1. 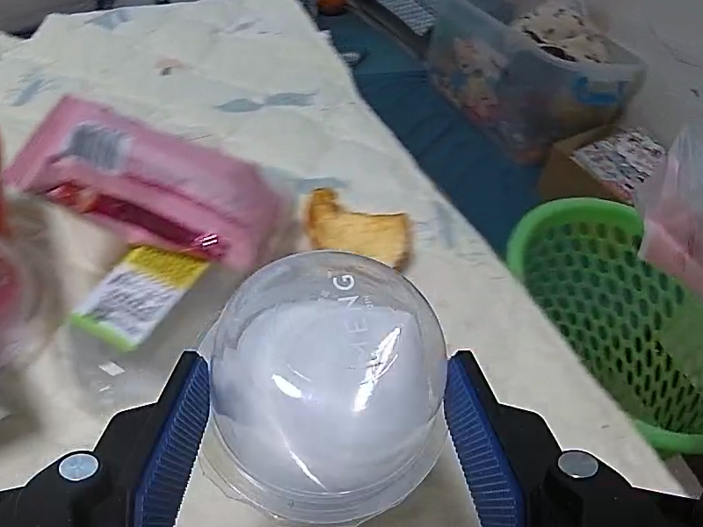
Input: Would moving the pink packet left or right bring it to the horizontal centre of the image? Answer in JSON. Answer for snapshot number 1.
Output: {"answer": "right"}
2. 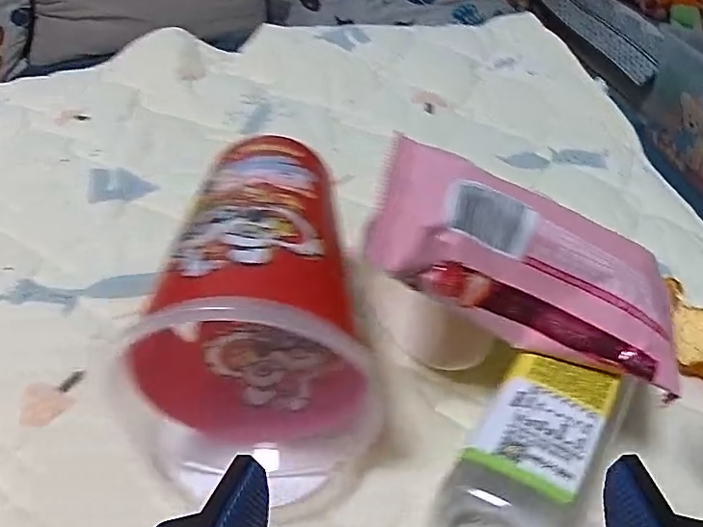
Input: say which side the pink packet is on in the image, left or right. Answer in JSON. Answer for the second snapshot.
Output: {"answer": "right"}
